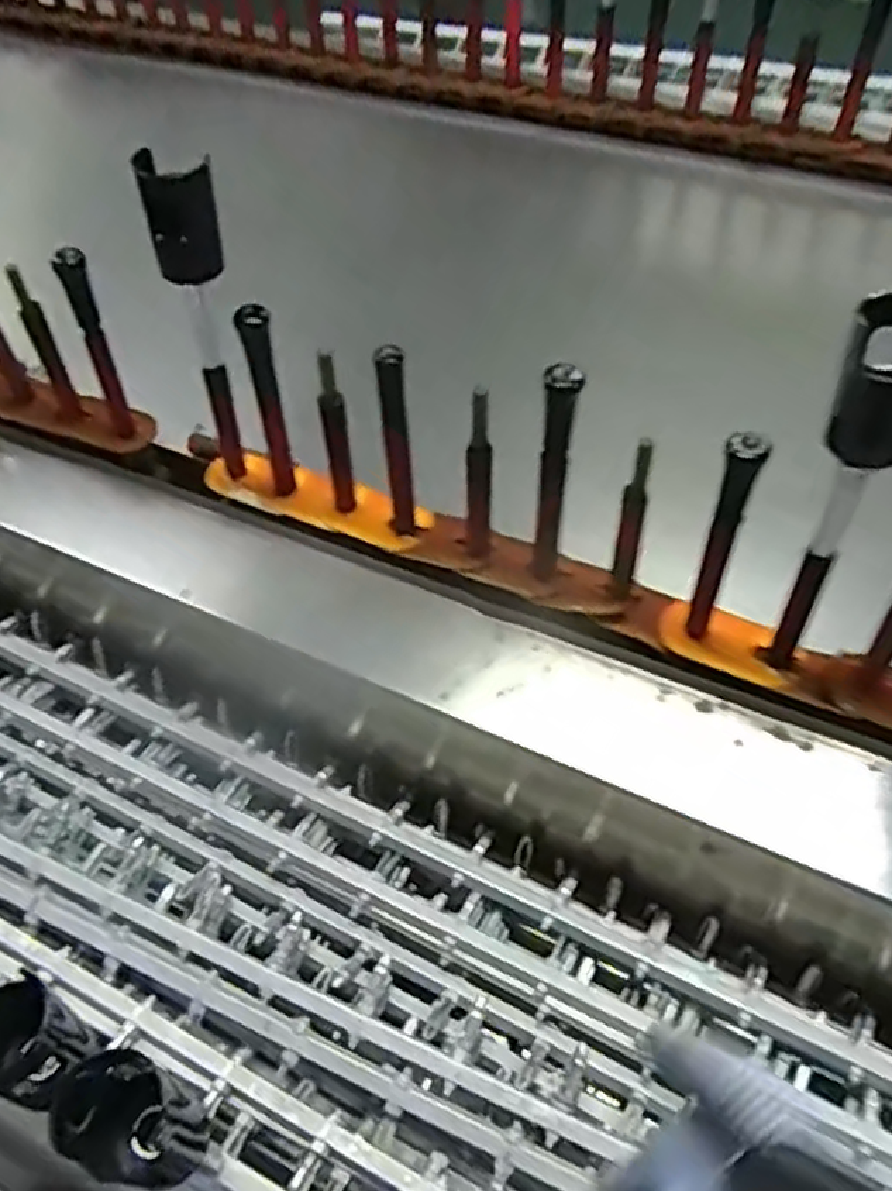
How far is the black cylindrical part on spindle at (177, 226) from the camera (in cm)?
54.7
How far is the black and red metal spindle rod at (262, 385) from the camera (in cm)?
62.8
